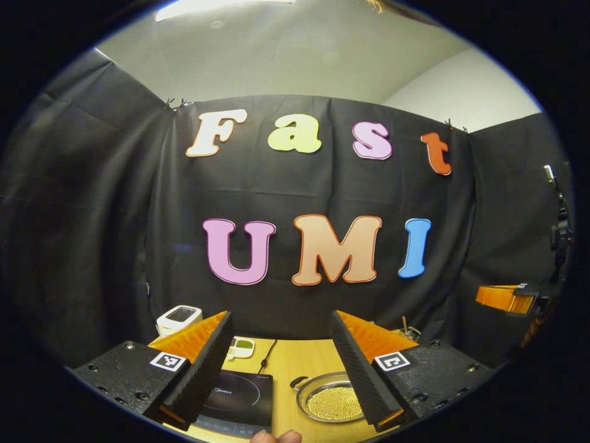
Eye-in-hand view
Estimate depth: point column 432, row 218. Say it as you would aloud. Seven hundred seventy-three millimetres.
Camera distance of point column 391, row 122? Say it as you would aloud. Eight hundred forty-eight millimetres.
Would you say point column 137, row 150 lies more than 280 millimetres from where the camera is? Yes.
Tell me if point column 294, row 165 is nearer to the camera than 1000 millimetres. Yes.
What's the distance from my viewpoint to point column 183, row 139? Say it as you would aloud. Eight hundred fifty-five millimetres.
